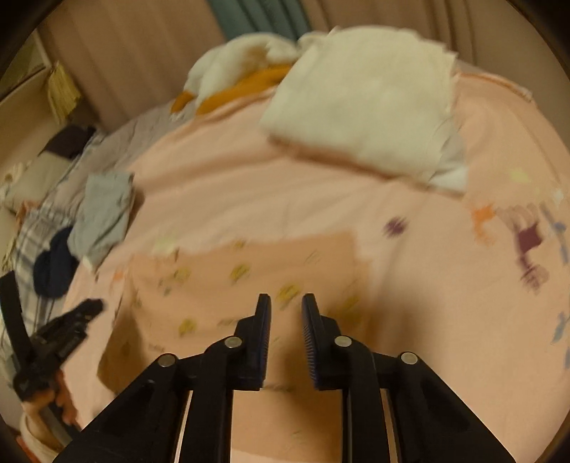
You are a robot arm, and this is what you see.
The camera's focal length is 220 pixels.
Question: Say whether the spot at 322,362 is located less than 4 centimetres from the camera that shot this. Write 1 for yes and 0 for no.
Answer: 0

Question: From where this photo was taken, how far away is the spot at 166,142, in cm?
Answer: About 40.4 centimetres.

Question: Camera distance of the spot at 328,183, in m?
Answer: I'd say 0.280 metres.

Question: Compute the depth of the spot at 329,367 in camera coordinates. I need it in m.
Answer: The camera is 0.069 metres from the spot at 329,367.

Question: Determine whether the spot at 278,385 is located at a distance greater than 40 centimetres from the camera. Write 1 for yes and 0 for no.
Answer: 0

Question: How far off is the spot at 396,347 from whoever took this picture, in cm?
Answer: Somewhere near 15.1 centimetres.

